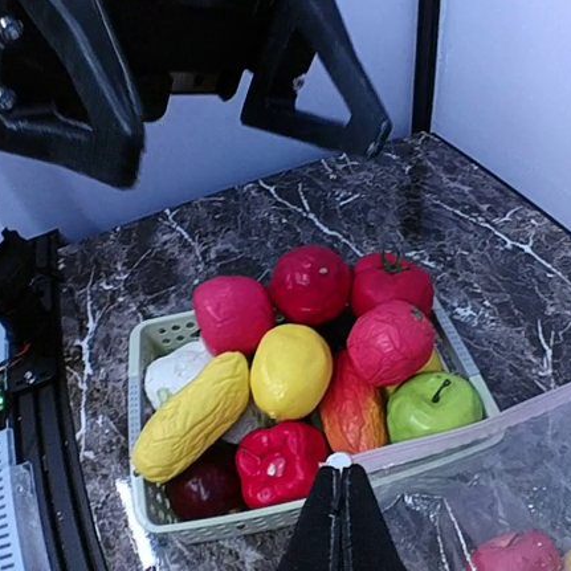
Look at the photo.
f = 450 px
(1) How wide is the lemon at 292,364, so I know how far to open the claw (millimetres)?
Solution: approx. 62 mm
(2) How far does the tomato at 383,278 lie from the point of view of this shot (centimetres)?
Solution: approx. 39.4 cm
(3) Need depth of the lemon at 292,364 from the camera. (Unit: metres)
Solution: approx. 0.330 m
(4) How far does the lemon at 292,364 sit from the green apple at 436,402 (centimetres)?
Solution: approx. 11.5 cm
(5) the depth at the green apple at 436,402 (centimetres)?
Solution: approx. 33.5 cm
